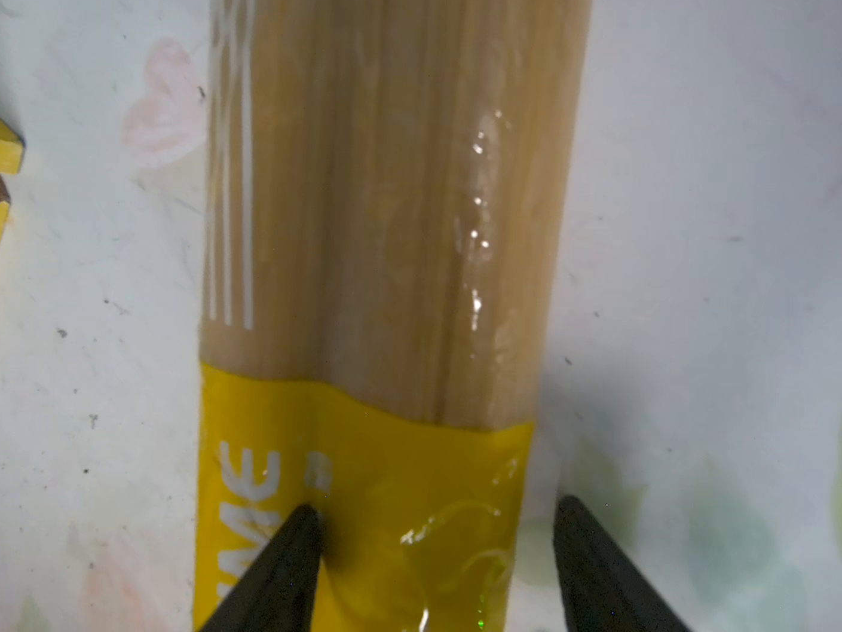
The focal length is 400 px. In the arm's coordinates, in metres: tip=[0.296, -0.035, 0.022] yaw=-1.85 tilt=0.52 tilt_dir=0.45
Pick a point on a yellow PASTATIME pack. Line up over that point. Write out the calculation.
Yellow PASTATIME pack: pixel (415, 491)
Where the gripper would land: (426, 520)
Gap right in the picture: about 0.002 m
Gap up in the picture: about 0.013 m
Picture right, in the arm's axes = (cos(yaw), sin(yaw)) = (cos(-1.85), sin(-1.85)) = (-0.276, -0.961)
Picture up, in the arm's axes = (-sin(yaw), cos(yaw)) = (0.961, -0.276)
Move = gap right * picture right + gap up * picture up = 0.002 * (-0.276, -0.961) + 0.013 * (0.961, -0.276) = (0.012, -0.006) m
New position = tip + move = (0.296, -0.035) + (0.012, -0.006) = (0.308, -0.041) m
Length of the move = sqrt(0.012^2 + (-0.006)^2) = 0.013 m
Lined up before moving (within 0.02 m)? 0.013 < 0.02, so yes
